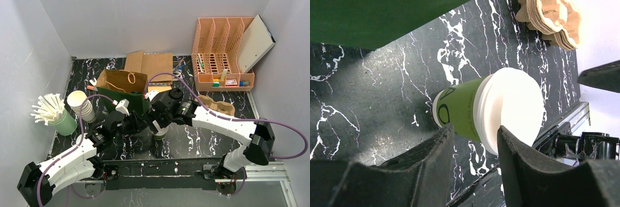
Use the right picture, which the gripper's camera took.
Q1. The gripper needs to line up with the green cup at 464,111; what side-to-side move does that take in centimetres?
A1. Left by 1.1 cm

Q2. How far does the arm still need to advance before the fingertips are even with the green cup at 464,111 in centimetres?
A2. Roughly 3.6 cm

